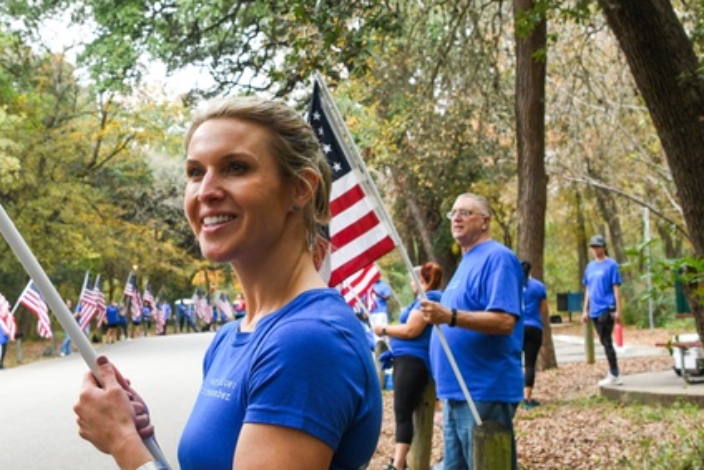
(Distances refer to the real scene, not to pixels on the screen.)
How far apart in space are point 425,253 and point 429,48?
807 centimetres

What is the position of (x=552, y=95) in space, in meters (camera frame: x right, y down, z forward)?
(4.14, -2.93, 24.41)

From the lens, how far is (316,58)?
32.8 ft

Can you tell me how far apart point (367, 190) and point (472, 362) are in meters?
1.34

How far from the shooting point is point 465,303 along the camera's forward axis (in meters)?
6.54

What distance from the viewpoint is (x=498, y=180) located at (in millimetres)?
24383

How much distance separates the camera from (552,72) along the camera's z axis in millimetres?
22865

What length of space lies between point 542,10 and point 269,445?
24.1 ft

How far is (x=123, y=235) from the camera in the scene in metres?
47.6

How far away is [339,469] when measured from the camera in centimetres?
203

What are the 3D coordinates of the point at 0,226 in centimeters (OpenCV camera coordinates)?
(-81, -2, 255)

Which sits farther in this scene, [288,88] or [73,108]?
[73,108]

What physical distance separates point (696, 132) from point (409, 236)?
19.7m

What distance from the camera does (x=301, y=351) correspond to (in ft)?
6.22

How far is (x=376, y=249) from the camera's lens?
8668 millimetres

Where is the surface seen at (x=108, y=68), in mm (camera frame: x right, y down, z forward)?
(-5916, -4046, 27040)

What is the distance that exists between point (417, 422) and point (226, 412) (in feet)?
26.5

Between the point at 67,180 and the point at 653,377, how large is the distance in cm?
3006

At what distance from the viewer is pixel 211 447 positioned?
6.53 feet
